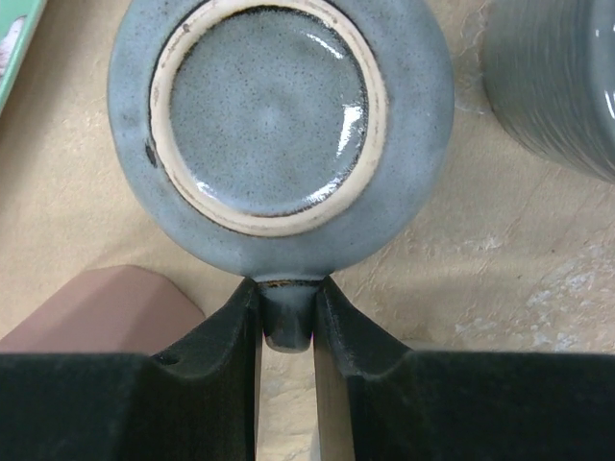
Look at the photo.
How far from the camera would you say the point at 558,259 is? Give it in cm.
19.1 centimetres
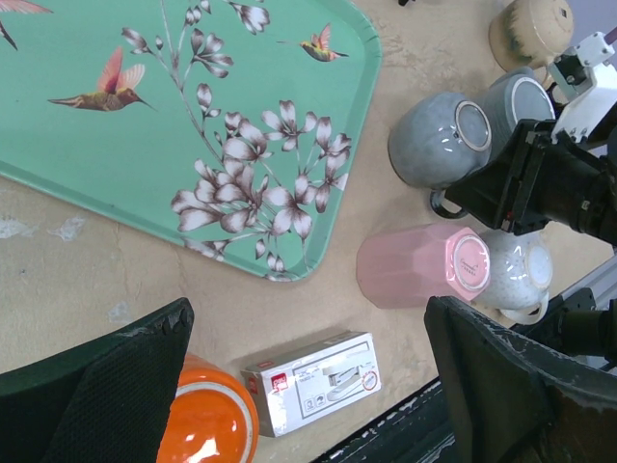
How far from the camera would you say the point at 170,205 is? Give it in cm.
33.3 centimetres
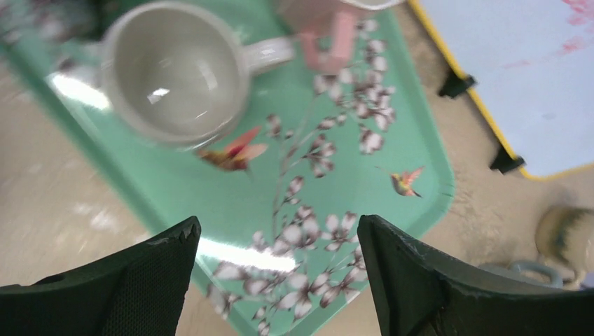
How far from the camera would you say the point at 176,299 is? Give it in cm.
11.9 centimetres
